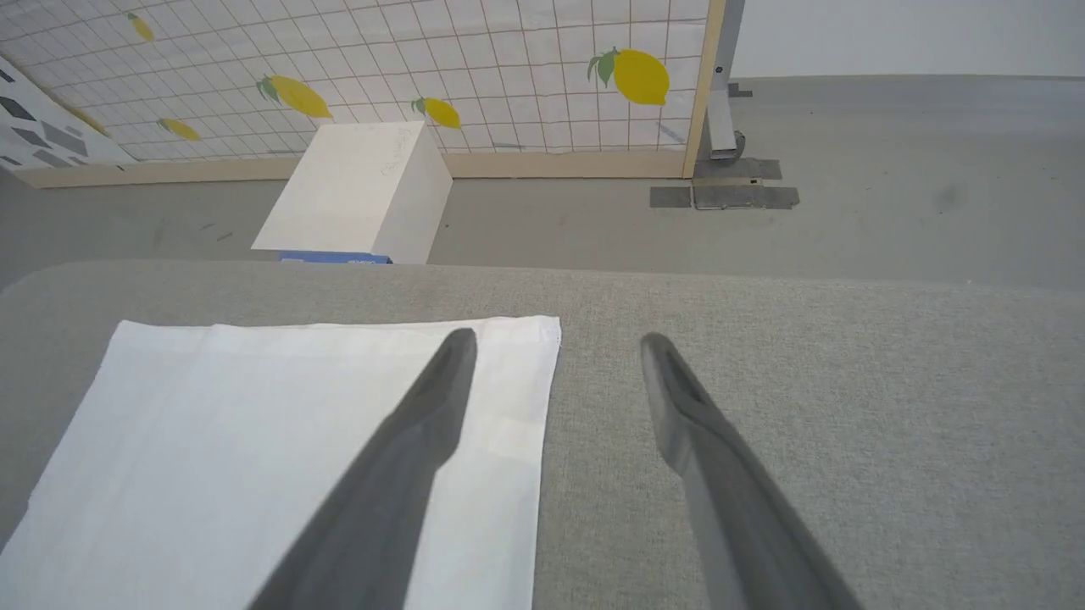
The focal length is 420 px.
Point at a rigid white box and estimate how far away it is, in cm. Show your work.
Position in the image: (357, 204)
Edge pixels: (288, 180), (448, 196)
Apparent span = √((448 − 288)² + (196 − 180)²) = 161 px
True span ≈ 27.4 cm
Depth = focal length × true span / apparent span = 420 × 27.4 / 161 = 71.5 cm
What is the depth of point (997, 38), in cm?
61.2
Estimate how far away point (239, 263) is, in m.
0.350
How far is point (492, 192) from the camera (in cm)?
80.5
